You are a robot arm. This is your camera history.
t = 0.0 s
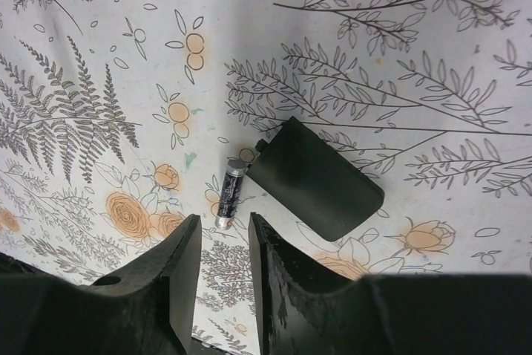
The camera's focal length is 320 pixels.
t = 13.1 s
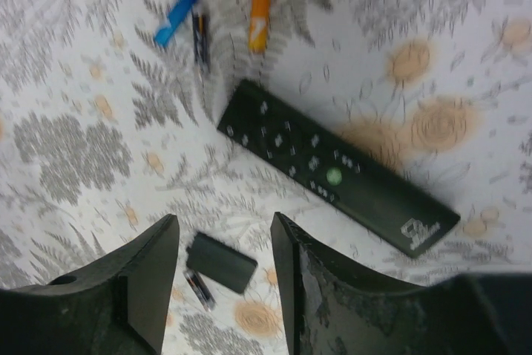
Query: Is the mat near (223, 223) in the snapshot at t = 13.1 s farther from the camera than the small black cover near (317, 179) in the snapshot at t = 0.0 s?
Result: Yes
